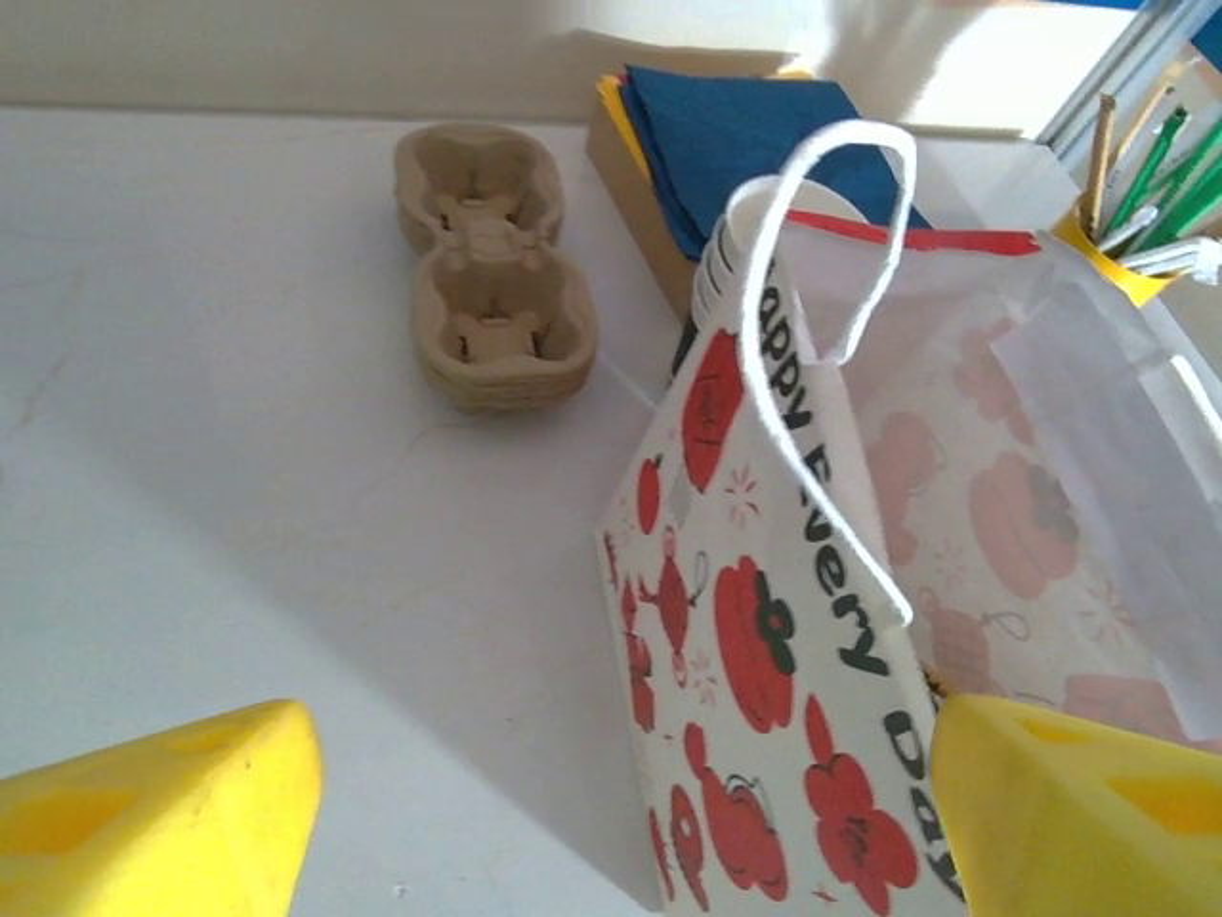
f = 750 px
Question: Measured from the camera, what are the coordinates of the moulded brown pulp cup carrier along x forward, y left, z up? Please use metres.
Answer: (0.482, 0.070, 0.094)

